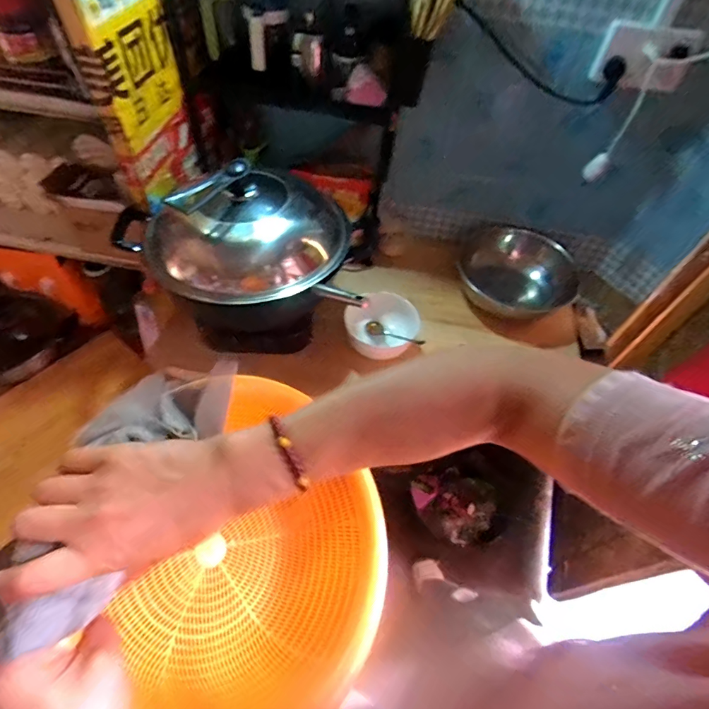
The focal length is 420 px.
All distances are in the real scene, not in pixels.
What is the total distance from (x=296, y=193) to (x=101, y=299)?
2.332 ft

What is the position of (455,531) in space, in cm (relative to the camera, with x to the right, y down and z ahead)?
(30.3, 53.2, 127.4)

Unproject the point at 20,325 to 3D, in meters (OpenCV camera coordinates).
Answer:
(-0.936, -0.082, 1.189)

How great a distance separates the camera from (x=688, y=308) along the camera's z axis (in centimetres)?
90.5

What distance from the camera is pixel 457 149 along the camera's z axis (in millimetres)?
1060

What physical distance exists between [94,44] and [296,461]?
71.6 centimetres

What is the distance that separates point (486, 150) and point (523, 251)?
276mm

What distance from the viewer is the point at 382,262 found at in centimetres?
122.0

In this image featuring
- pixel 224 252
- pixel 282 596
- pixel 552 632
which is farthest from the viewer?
pixel 552 632

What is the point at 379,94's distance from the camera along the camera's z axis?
848mm

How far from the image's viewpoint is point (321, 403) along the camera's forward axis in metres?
0.297

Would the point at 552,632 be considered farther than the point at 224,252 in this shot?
Yes

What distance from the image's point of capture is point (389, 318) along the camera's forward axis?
0.956m

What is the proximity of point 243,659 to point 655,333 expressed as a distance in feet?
3.552

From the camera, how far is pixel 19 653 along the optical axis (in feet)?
0.770

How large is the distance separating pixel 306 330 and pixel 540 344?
588mm

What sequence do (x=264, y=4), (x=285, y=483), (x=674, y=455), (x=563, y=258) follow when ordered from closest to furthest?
1. (x=674, y=455)
2. (x=285, y=483)
3. (x=264, y=4)
4. (x=563, y=258)

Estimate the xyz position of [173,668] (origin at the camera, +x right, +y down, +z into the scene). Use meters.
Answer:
(-0.155, 0.269, 0.364)

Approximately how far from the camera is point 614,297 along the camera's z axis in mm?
1118

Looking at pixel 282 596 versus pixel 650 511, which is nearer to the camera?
pixel 650 511

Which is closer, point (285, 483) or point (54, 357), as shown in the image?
point (285, 483)

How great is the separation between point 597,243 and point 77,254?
133.7 centimetres

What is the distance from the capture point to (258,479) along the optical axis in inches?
10.96
